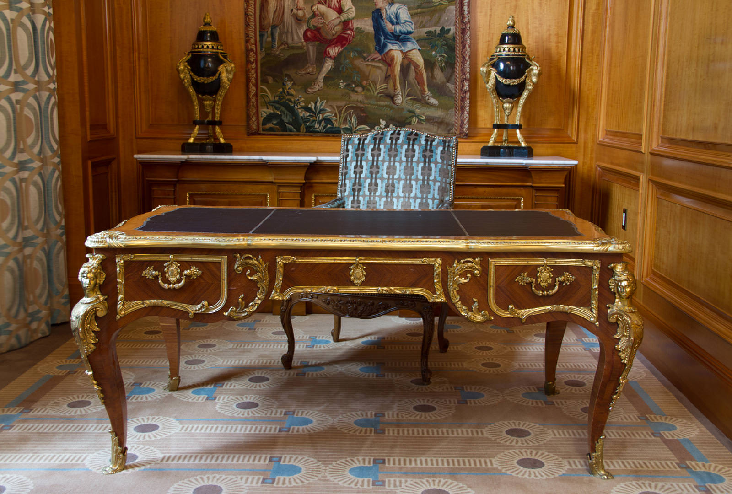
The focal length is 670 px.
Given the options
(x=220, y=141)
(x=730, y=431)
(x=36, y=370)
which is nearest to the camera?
(x=730, y=431)

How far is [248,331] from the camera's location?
12.4 feet

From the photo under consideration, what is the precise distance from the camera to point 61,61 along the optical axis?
3828 millimetres

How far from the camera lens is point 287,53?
4.50 metres

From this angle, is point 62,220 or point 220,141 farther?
point 220,141

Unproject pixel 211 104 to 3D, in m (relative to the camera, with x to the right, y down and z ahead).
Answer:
(-1.01, -0.93, 4.39)

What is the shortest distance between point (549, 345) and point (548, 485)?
31.8 inches

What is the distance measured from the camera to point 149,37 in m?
4.53

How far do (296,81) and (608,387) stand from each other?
120 inches

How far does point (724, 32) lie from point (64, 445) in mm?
3006

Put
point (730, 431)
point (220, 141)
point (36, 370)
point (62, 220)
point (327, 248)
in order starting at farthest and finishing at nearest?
point (220, 141), point (62, 220), point (36, 370), point (730, 431), point (327, 248)

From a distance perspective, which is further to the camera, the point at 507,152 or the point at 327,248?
the point at 507,152

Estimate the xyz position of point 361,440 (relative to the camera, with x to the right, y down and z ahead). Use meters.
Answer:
(-0.02, 0.72, 2.51)

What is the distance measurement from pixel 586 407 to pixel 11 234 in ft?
9.44

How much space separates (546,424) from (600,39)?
9.21 ft

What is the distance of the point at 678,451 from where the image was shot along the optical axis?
2.43m

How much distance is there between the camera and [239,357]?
3357mm

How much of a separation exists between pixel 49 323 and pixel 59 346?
11.0 inches

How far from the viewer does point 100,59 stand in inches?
167

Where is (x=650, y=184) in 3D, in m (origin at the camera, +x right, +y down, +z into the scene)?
(1.46, -0.32, 3.46)

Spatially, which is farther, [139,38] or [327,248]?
[139,38]

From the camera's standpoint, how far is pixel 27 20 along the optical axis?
3.46m

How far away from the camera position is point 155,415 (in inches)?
106
